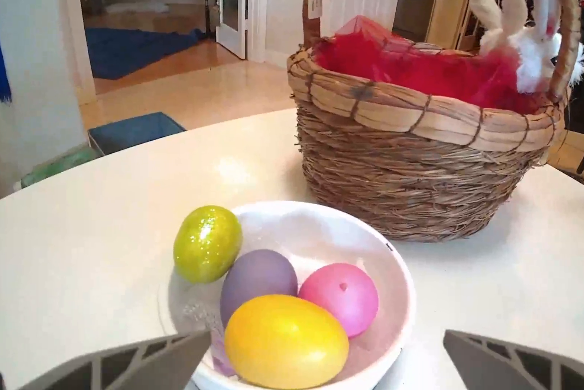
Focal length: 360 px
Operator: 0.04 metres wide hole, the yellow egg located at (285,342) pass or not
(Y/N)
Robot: N
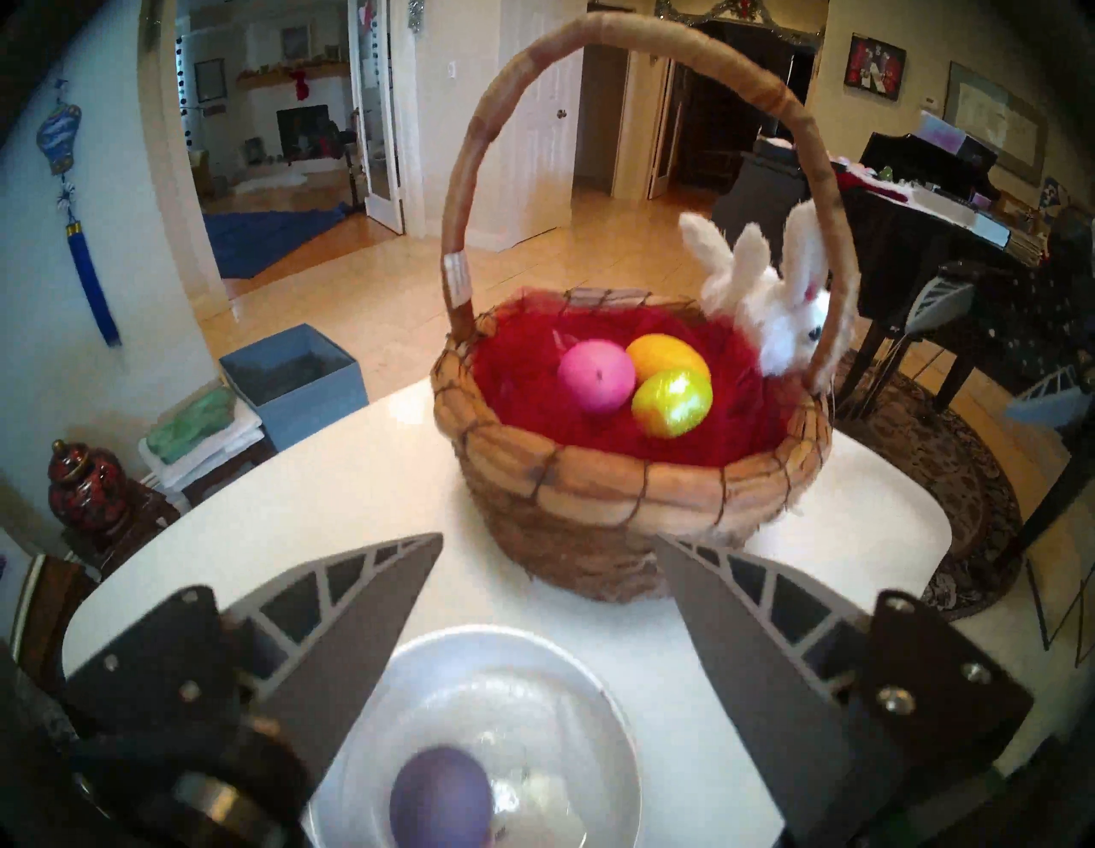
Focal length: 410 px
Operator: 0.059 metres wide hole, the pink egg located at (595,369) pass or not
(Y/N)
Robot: Y
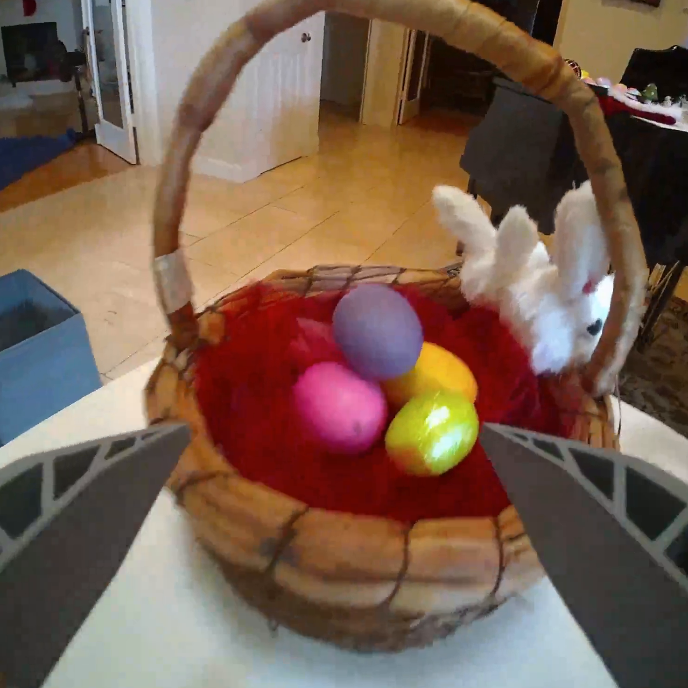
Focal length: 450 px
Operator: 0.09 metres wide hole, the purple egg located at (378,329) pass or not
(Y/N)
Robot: Y
